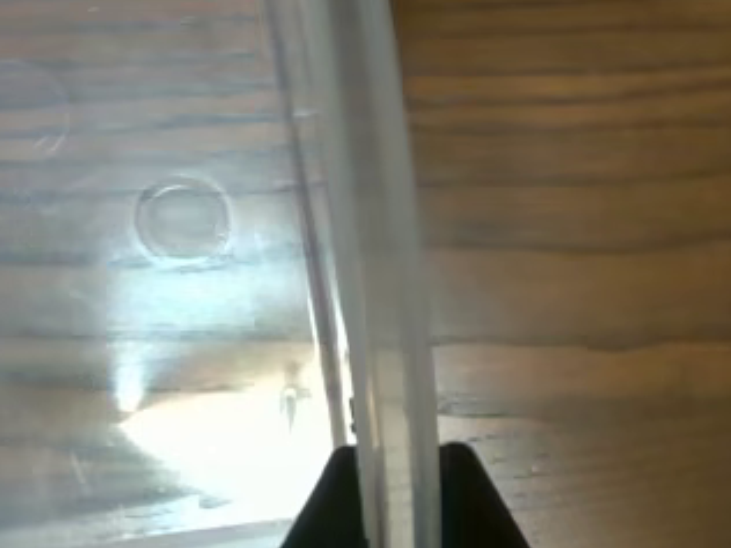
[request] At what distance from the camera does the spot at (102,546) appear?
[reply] 19.8 cm.
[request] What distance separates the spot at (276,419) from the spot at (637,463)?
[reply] 9.4 cm.
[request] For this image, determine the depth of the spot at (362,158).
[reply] 16.1 cm.
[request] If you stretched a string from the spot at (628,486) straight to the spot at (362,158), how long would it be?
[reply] 11.4 cm.
